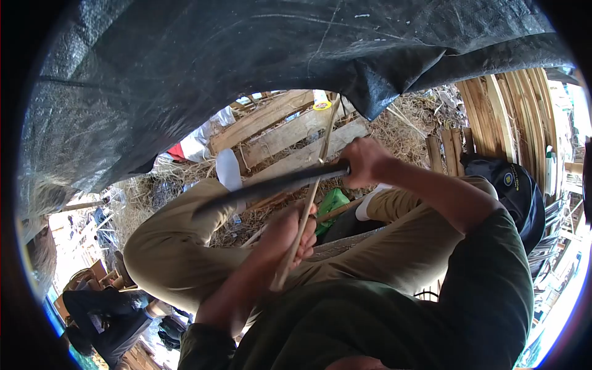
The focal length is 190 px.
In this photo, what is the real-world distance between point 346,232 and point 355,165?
47.6cm

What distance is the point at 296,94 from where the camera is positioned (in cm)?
73.6

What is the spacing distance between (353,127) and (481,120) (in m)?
0.55

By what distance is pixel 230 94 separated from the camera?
1.538 feet

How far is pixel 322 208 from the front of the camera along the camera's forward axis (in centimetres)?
99.5

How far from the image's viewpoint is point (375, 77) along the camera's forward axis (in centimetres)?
42.1

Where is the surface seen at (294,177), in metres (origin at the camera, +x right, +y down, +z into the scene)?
(-0.025, -0.010, 0.340)

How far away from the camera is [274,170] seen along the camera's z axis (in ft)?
2.48

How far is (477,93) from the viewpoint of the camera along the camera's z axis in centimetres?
42.3

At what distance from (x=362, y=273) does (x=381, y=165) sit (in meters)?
0.25

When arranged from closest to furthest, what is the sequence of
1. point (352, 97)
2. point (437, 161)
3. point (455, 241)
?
point (455, 241), point (352, 97), point (437, 161)

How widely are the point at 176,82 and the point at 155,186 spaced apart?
147.3cm

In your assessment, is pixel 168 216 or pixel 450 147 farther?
pixel 450 147

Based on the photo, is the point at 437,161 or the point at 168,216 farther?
the point at 437,161

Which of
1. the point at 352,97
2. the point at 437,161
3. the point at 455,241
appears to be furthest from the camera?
the point at 437,161

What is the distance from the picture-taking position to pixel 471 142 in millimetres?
568

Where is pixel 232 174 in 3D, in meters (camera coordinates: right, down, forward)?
(-0.289, -0.034, 0.684)

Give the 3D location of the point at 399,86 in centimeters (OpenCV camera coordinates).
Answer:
(23.7, -25.2, 40.4)

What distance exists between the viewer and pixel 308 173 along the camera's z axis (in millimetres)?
344

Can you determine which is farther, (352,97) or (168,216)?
(352,97)

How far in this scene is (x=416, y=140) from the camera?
1033 mm

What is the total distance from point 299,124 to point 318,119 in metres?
0.09

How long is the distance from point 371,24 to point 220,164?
2.294ft
